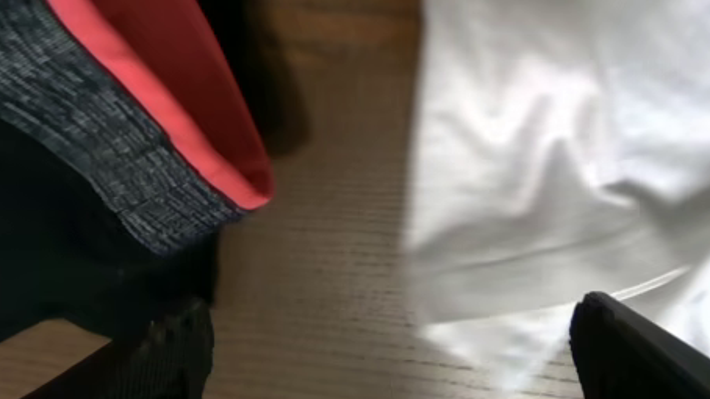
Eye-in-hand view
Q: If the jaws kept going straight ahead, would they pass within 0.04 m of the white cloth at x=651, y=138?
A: No.
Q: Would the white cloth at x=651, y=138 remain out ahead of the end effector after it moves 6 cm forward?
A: Yes.
